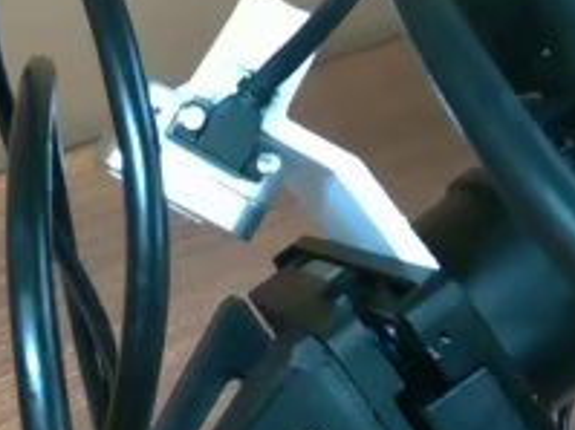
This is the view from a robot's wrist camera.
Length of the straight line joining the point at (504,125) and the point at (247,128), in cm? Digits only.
9.4
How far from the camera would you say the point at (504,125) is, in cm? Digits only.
12.6
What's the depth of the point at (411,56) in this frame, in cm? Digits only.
83.3
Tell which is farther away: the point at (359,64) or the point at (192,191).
point at (359,64)
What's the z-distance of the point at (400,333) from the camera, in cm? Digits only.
20.3
